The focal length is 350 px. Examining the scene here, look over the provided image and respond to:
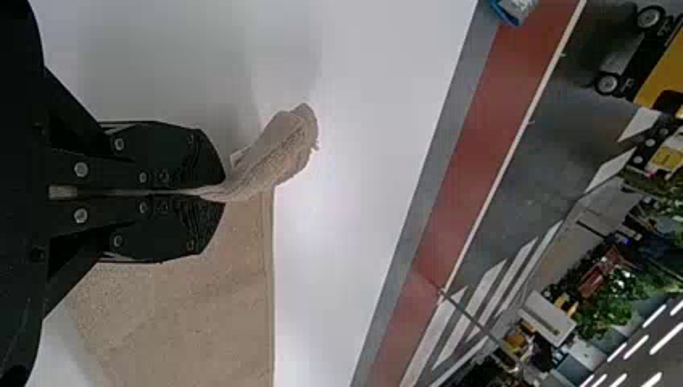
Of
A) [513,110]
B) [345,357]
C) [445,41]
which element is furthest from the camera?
[513,110]

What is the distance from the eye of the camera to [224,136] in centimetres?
26.0

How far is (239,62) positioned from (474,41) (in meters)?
1.826

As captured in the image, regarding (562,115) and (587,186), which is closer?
(562,115)

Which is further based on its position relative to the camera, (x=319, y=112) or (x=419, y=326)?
(x=419, y=326)

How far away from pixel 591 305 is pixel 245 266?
10.352 meters

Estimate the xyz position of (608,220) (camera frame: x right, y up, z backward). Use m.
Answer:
(5.242, -0.554, -6.793)

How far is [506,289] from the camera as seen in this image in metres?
5.384

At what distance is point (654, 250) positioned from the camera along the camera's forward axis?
6.442 m

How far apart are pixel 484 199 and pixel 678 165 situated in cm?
581.0

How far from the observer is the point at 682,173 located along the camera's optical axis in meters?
6.601

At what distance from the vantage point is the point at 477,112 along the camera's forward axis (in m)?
2.151

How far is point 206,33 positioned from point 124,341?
25.9cm

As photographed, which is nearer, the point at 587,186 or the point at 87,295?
the point at 87,295

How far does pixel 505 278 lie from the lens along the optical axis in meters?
4.899

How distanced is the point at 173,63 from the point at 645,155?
8348mm

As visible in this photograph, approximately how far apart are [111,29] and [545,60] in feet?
8.999

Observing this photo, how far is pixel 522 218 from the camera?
3915 millimetres

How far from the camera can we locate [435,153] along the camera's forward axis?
2110mm

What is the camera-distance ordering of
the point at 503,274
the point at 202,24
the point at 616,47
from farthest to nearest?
1. the point at 503,274
2. the point at 616,47
3. the point at 202,24

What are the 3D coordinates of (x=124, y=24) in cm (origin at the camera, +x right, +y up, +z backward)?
(-11.8, 9.1, -18.8)

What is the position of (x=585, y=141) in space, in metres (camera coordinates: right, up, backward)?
(2.740, 0.571, -3.883)

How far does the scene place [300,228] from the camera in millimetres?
372
